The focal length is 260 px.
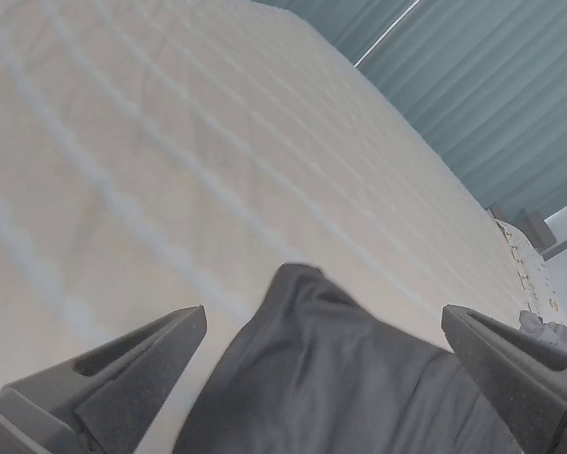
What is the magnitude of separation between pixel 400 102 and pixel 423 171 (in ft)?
2.60

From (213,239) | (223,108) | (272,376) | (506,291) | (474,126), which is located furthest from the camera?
(474,126)

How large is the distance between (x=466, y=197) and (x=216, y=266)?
116.5 cm

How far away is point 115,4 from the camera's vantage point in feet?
0.88

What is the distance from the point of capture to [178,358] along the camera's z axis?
0.09 metres

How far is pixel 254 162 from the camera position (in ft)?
0.96

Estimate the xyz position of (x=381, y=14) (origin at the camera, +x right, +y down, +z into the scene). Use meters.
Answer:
(0.491, -1.114, 1.016)

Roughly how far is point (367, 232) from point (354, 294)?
0.11 metres

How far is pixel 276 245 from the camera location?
25.5cm

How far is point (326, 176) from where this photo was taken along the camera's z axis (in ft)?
1.21

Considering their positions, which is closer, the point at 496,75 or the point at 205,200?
the point at 205,200

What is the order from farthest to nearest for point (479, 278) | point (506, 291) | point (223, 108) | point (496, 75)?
point (496, 75) > point (506, 291) > point (479, 278) > point (223, 108)

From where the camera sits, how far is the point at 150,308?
16.8cm

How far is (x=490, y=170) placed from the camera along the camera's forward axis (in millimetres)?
1301

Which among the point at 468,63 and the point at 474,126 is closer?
the point at 468,63

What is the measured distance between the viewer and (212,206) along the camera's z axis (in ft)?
0.77

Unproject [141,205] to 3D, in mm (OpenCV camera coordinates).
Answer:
(-113, -14, 195)

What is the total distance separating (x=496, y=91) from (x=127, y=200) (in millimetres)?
1690

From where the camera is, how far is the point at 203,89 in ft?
1.00

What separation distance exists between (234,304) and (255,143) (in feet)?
0.64

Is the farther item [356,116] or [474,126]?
[474,126]

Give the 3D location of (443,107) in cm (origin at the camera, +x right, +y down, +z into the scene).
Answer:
(90.4, -66.6, 119.3)

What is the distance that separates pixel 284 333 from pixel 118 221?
0.15 m
